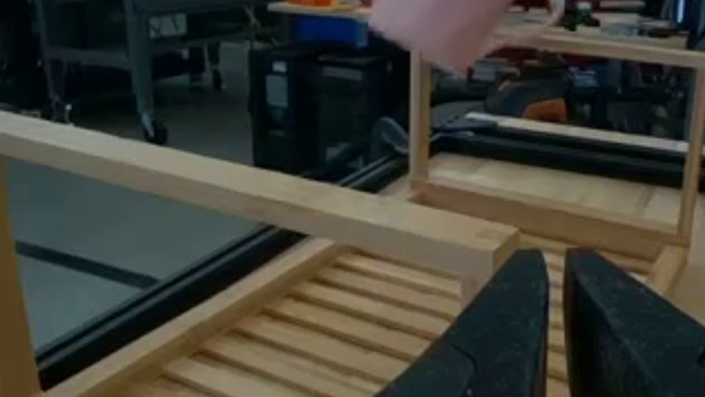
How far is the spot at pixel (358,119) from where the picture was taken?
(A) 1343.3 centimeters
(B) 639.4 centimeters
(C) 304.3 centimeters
C
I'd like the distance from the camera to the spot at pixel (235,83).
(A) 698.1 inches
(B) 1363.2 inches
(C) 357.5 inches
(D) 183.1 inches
D
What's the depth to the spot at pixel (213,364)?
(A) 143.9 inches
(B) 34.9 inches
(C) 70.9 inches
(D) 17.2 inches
D
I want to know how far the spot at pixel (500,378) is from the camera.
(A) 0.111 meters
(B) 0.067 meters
B
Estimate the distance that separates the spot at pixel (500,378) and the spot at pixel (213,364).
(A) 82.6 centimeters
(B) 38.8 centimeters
B
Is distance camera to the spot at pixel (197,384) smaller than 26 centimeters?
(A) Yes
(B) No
B
